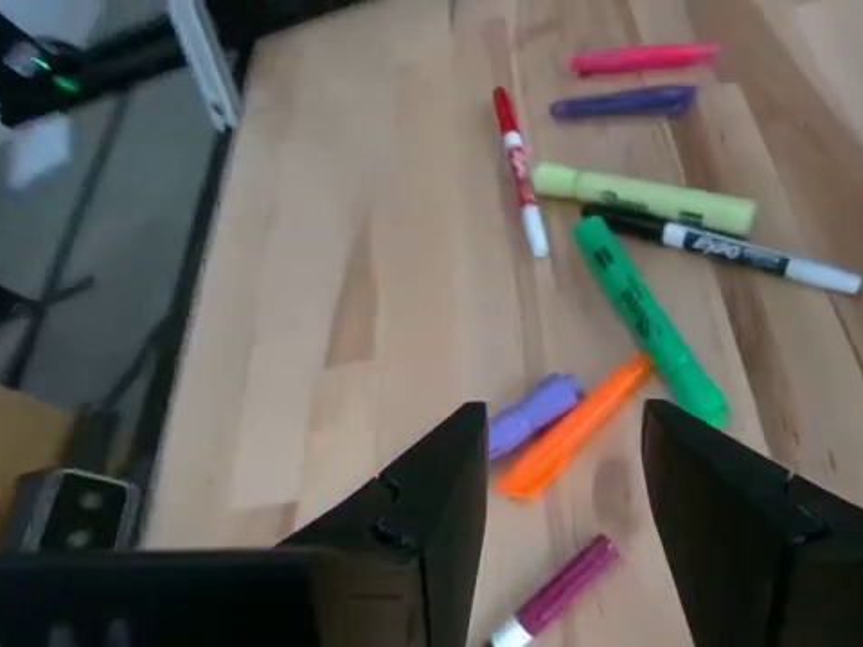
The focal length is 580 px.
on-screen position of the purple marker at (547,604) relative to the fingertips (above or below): below
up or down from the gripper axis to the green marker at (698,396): down
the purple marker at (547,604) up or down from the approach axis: down
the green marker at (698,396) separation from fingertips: 149 mm
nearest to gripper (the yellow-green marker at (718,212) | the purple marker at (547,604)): the purple marker
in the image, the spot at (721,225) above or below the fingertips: above
